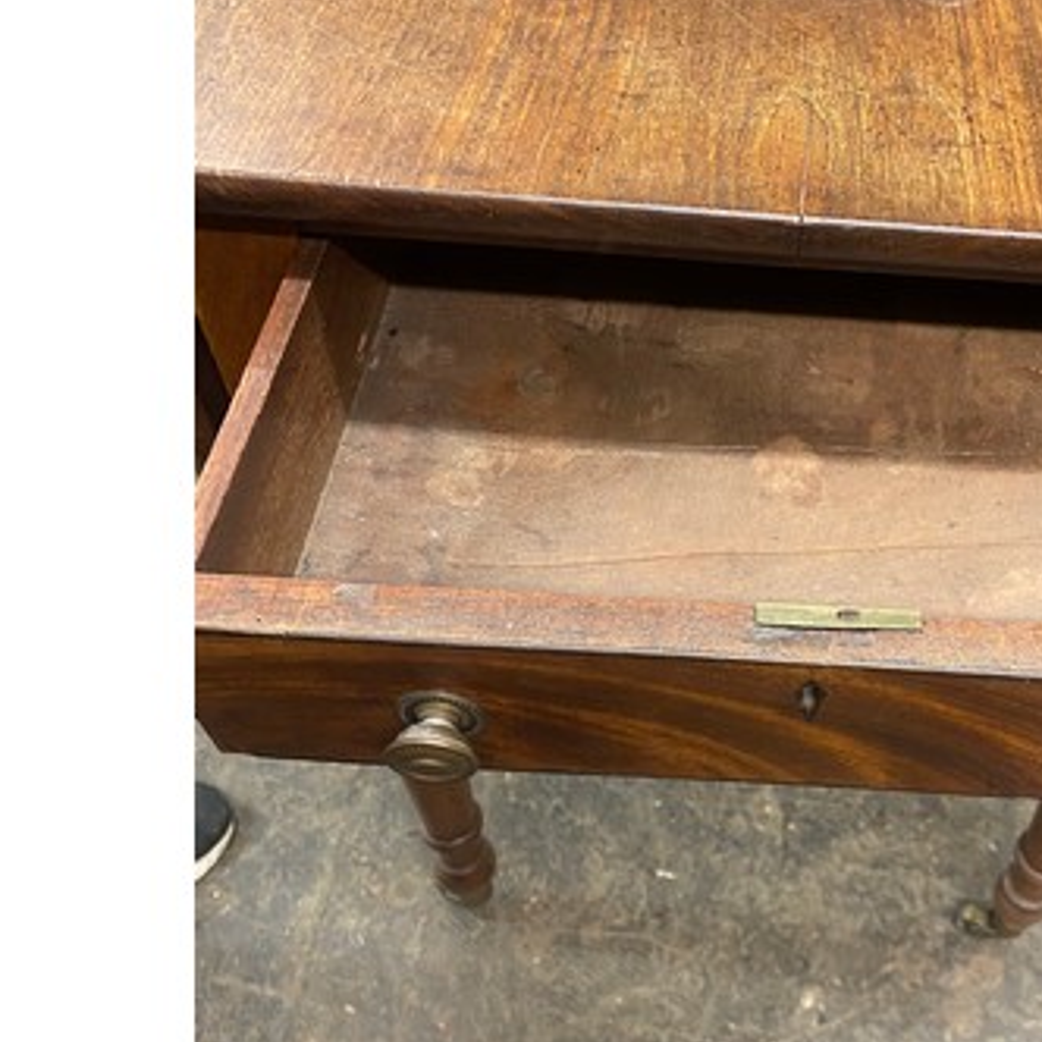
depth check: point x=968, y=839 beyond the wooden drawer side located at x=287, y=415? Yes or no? yes
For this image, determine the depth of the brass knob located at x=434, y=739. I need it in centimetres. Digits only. 84.0
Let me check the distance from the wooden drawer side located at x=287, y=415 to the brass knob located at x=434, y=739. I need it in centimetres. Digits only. 19.1
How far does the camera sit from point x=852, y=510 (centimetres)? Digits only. 101.3
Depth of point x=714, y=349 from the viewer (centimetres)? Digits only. 106.6
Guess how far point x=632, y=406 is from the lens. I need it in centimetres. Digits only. 103.8
